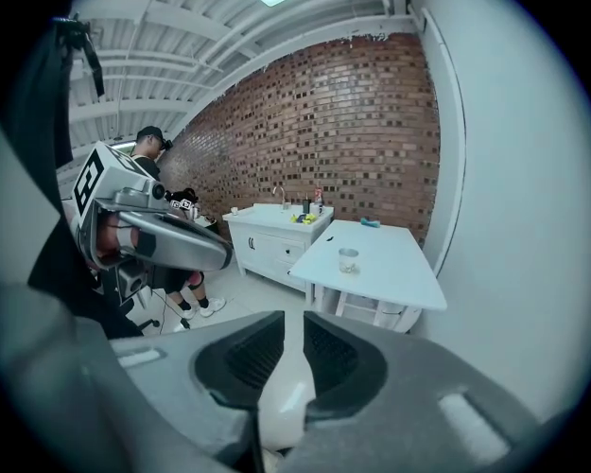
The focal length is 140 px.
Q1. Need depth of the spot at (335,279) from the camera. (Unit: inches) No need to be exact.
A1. Approximately 20 in.

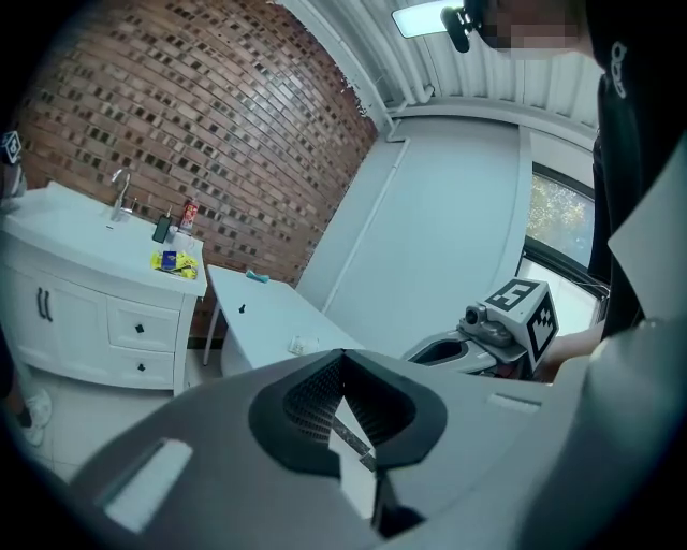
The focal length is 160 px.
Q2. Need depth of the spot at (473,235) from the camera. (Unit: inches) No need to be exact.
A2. Approximately 32 in.

